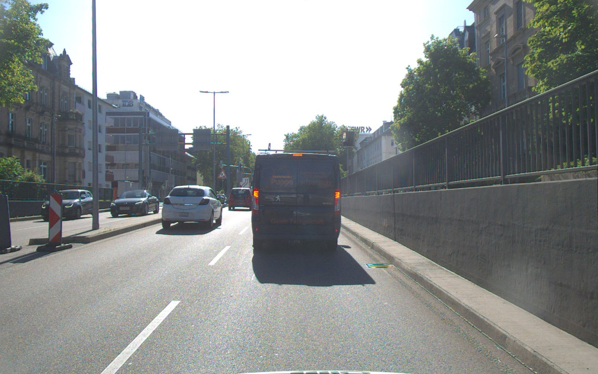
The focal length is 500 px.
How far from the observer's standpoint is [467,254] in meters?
7.55

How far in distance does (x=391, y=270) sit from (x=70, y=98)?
207 ft

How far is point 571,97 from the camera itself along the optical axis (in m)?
5.33

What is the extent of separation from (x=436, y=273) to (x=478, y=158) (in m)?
1.86

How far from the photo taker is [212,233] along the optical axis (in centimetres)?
1565

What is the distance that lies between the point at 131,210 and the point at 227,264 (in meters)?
19.1

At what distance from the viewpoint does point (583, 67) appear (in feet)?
44.9

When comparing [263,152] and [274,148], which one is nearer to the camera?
[274,148]

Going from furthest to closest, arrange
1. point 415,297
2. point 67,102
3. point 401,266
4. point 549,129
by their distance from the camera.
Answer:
point 67,102
point 401,266
point 415,297
point 549,129

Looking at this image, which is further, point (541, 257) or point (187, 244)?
point (187, 244)

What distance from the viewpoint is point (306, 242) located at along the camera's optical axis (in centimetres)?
1110

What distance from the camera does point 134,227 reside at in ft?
53.5

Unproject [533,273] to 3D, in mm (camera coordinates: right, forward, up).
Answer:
(2540, 5566, -948)

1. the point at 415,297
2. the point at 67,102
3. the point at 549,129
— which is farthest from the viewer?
the point at 67,102

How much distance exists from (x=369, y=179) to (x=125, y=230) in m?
8.51

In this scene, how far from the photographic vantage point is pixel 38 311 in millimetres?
6036

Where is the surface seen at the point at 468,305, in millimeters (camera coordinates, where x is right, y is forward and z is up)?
(1988, 6071, -1396)

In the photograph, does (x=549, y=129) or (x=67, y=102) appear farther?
(x=67, y=102)

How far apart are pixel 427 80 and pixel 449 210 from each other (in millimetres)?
33309

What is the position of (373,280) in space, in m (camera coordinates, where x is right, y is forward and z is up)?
(1.12, 8.12, -1.48)

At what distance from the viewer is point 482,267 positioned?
7.03 m

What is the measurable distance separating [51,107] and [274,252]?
55866 millimetres

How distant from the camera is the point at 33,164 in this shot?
177ft
